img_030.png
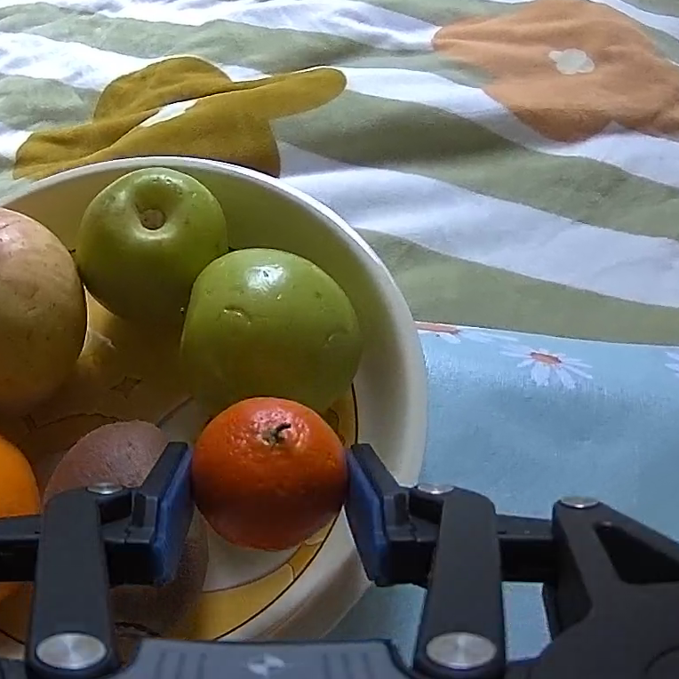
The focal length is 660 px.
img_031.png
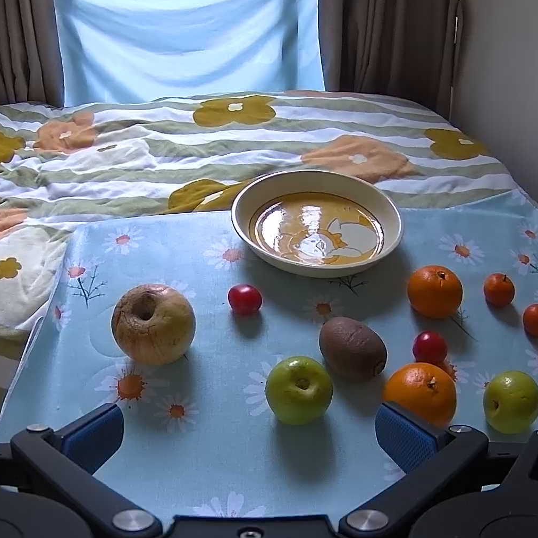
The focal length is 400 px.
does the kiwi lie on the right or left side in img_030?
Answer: Left.
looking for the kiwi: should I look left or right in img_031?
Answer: Right.
